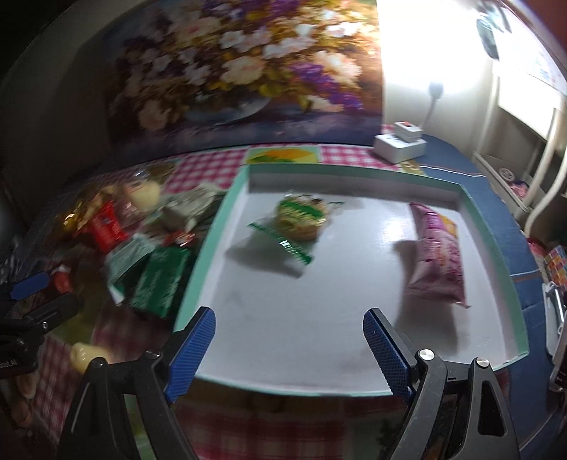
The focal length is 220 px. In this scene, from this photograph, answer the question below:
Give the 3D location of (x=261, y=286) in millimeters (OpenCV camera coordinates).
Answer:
(-21, 31, 180)

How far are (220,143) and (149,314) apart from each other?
1.076ft

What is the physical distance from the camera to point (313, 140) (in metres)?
0.346

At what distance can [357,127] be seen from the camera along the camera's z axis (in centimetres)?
32.2

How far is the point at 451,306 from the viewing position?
152 mm

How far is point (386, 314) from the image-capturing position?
156mm

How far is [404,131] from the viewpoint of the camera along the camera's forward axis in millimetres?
285

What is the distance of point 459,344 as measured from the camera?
0.424ft

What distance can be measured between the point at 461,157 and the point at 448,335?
16.61 inches

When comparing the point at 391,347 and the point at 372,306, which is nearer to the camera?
the point at 391,347

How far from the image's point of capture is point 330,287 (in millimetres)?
175

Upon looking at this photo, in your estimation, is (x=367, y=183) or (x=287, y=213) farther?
(x=367, y=183)

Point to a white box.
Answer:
(400, 142)

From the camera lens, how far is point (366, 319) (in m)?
0.105

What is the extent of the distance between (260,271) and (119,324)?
0.156 metres

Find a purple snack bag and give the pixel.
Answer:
(437, 258)

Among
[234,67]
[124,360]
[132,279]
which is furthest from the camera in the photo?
[234,67]

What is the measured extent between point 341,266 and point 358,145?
261mm

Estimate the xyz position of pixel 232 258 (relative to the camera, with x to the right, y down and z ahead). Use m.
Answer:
(-0.051, 0.008, 0.200)

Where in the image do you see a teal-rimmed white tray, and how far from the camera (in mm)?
(226, 219), 210 mm

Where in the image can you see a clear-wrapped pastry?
(301, 219)
